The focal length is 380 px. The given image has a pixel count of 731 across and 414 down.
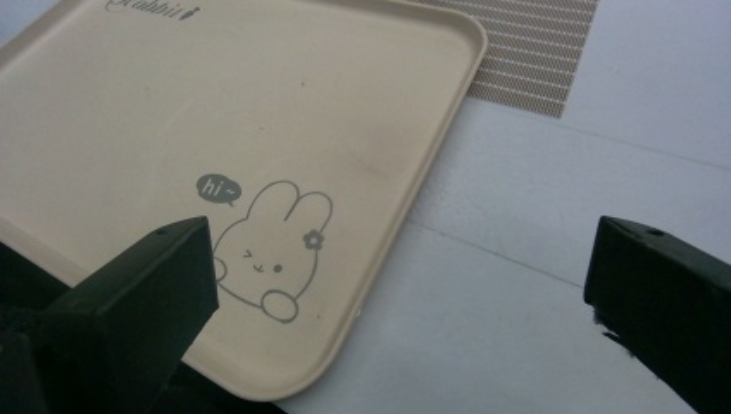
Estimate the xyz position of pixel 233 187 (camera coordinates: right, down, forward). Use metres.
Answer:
(-0.079, -0.012, 0.227)

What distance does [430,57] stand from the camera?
0.840ft

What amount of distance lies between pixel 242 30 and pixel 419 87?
15.9 centimetres

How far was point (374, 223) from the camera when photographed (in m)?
0.203

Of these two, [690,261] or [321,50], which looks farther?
[321,50]

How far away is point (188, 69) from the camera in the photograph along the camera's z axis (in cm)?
28.6

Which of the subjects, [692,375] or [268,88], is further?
[268,88]

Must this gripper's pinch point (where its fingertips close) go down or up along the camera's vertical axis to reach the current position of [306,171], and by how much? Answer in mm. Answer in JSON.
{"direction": "up", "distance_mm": 27}

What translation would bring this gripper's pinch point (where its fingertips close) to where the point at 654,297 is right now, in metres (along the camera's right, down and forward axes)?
(0.049, 0.012, -0.038)

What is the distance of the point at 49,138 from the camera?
269 mm

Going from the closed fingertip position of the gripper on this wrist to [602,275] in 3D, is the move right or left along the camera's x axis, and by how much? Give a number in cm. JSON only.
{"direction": "right", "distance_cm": 4.7}

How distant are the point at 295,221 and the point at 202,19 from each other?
221 millimetres

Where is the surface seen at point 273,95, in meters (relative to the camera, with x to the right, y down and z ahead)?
(-0.063, -0.077, 0.260)

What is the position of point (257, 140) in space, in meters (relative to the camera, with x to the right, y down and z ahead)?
(-0.069, -0.043, 0.242)

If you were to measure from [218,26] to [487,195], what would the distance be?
257mm

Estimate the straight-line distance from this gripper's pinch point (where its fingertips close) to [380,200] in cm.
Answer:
9.7

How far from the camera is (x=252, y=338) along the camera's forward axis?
0.596 ft

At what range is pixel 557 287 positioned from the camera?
17.7 cm

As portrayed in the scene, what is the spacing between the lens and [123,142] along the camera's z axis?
25.8 centimetres

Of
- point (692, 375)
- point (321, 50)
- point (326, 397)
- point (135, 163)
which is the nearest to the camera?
point (692, 375)

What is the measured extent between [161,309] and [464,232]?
0.155m

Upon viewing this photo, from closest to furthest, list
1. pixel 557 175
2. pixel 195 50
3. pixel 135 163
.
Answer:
pixel 557 175
pixel 135 163
pixel 195 50

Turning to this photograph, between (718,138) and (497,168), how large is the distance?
0.118m

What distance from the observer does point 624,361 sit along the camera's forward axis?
15.9 centimetres

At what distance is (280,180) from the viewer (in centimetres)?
22.5

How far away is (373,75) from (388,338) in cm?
17.2

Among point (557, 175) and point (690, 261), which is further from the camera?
point (557, 175)
